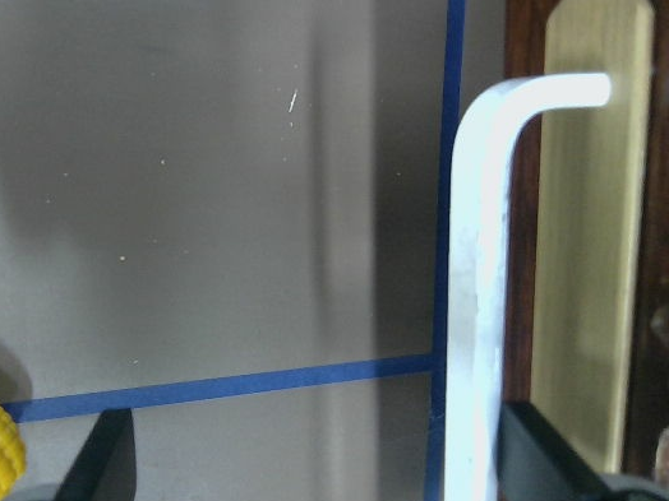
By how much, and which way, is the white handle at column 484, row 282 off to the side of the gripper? 3.7 cm right to line up with the white handle at column 484, row 282.
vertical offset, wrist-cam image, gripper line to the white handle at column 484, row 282 That's 4.3 cm up, gripper frame.
